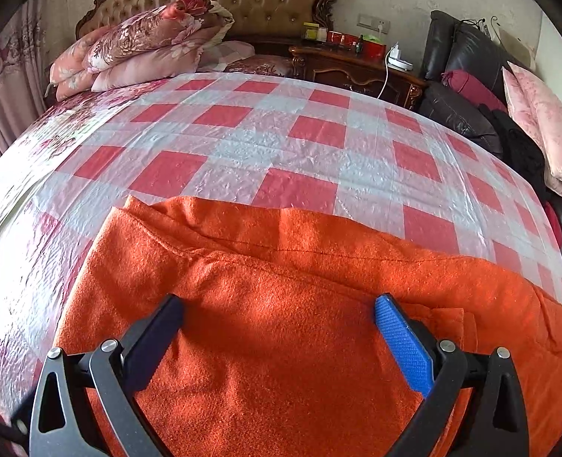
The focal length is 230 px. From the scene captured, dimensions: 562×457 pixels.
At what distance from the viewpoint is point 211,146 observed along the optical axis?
0.667 ft

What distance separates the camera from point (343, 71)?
2.396 feet

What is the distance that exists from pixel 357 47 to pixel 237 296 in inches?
45.28

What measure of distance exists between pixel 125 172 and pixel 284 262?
179mm

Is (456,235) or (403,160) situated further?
(403,160)

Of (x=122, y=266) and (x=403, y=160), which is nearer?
(x=122, y=266)

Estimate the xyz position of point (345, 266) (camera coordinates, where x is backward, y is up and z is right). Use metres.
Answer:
(-0.114, -0.019, 0.033)

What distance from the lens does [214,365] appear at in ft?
0.29

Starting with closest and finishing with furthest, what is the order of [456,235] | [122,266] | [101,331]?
[101,331], [122,266], [456,235]

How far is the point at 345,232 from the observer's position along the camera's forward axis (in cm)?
12.8

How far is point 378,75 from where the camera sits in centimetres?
70.1

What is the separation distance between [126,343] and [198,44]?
3.586 feet

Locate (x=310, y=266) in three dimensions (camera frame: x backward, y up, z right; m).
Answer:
(-0.115, -0.019, 0.015)

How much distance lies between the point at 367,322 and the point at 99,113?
987 millimetres

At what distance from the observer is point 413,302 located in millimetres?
104

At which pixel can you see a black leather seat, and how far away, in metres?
(457, 113), 0.459 metres

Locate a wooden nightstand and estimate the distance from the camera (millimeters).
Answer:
(357,68), 706 millimeters

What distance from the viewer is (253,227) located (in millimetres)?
128

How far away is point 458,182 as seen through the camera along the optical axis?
206 mm
